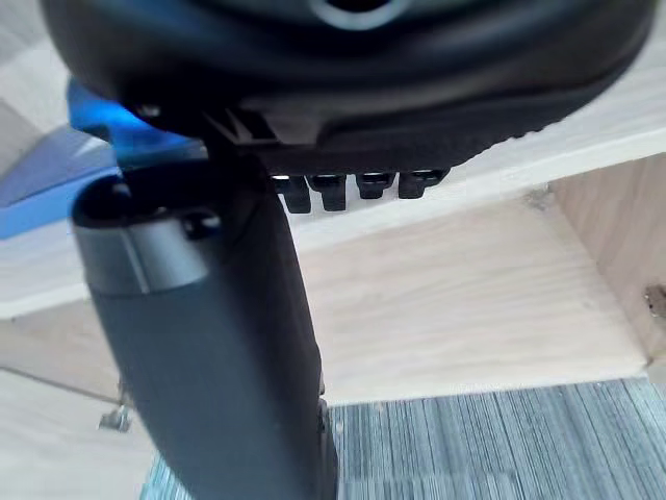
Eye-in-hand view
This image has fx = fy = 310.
- point (313,466) vs point (121,452) nearer: point (313,466)
- point (374,438) vs point (316,142) nearer: point (316,142)
- point (543,401) vs point (146,108) nearer: point (146,108)
- point (242,378) camera range: 0.059 metres
